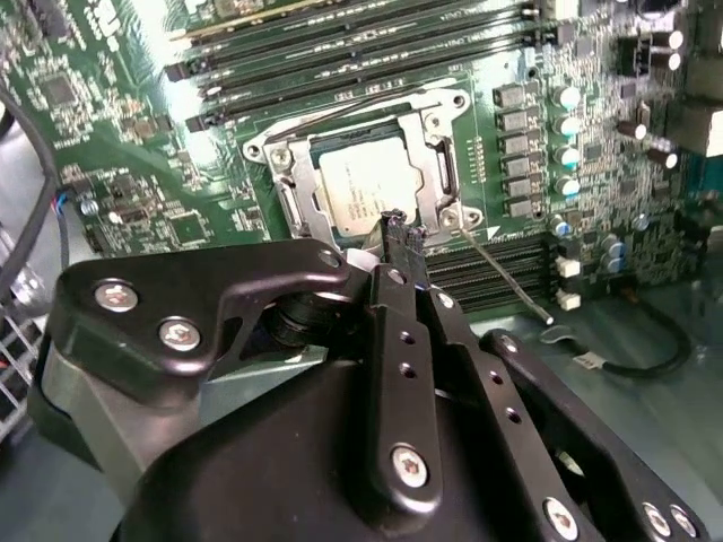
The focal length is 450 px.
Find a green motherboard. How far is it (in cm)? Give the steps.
Pixel: (205, 123)
Edges: (54, 149), (676, 149)
Span in pixels = 676 - 54 = 622 px
True span: about 28.4 cm
Depth = focal length * true span / span in pixels = 450 * 28.4 / 622 = 20.5 cm
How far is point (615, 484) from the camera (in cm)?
8.6
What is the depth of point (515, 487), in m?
0.070
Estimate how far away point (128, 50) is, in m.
0.184
